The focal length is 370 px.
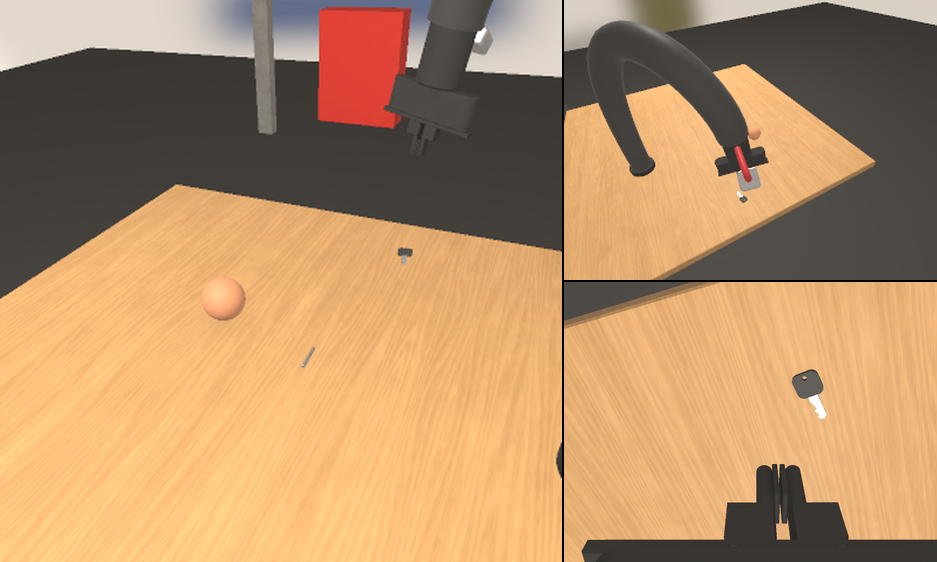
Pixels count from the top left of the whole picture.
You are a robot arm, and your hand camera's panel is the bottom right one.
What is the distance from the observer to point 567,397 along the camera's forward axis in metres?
0.344

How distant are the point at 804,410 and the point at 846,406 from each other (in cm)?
3.5

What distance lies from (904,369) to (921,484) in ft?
0.401

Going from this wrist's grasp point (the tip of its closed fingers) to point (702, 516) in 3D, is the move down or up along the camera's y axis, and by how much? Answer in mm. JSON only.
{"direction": "down", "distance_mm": 80}

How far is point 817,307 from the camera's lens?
267 millimetres

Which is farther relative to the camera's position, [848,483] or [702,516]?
[702,516]

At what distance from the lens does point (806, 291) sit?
10.30 inches

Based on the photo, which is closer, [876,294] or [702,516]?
[876,294]

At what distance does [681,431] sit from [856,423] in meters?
0.160

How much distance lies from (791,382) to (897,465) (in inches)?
5.00

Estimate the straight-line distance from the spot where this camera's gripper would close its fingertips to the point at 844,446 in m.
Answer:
0.180

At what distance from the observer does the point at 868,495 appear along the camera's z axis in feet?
1.180

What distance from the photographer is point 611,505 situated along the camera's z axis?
16.58 inches

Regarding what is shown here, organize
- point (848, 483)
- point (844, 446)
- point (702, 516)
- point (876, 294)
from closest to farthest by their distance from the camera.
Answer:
point (876, 294) → point (844, 446) → point (848, 483) → point (702, 516)

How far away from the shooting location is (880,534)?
1.273 ft

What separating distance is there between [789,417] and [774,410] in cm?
1.5

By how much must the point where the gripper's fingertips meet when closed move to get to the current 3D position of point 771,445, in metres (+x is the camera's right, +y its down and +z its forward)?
(0.007, -0.003, 0.176)

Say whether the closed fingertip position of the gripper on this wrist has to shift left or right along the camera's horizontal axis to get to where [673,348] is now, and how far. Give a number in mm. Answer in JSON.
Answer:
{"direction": "left", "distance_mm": 75}

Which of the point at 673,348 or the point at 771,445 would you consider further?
the point at 771,445

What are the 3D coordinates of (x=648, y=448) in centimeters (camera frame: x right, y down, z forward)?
(-10.1, 2.6, 36.5)

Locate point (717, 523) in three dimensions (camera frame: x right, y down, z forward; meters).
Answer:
(-0.037, 0.113, 0.413)

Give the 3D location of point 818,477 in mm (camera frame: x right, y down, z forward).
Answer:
(66, 54, 356)

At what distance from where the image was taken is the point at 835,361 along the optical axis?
0.288m

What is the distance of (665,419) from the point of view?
342mm

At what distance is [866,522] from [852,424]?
0.123 meters

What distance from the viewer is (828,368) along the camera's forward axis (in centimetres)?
29.2

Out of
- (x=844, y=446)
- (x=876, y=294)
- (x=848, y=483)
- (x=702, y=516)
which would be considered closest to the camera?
(x=876, y=294)
